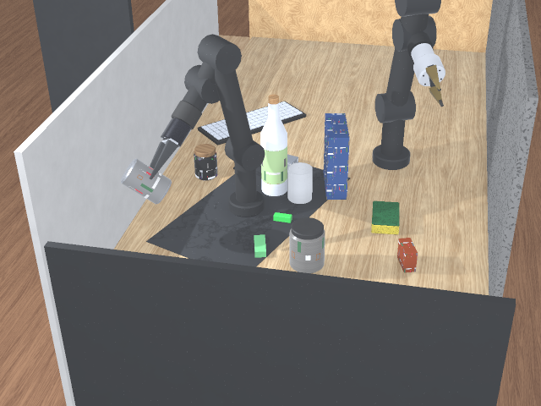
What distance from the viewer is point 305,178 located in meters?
2.283

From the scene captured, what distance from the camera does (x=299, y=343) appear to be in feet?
5.790

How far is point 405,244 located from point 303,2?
62.68 inches

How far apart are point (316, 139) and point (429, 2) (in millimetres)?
681

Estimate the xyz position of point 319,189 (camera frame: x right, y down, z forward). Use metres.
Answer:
(0.144, -0.041, 2.395)

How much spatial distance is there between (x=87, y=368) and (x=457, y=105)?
161.6 cm

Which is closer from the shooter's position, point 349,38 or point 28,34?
point 349,38

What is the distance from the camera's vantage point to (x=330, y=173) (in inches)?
90.44

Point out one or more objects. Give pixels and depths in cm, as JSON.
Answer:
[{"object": "can", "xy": [144, 183], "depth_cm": 201.8}]

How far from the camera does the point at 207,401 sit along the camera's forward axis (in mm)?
1926

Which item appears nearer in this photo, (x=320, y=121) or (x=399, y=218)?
(x=399, y=218)

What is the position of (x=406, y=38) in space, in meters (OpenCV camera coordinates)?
(0.370, -0.448, 2.201)

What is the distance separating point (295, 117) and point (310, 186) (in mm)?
520

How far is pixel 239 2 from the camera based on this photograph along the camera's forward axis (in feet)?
19.216

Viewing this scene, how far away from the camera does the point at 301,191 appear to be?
2.304 metres

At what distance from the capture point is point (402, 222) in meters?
2.240

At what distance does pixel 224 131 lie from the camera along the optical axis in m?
2.683

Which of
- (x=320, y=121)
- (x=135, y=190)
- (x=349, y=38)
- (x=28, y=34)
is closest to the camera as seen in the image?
(x=135, y=190)
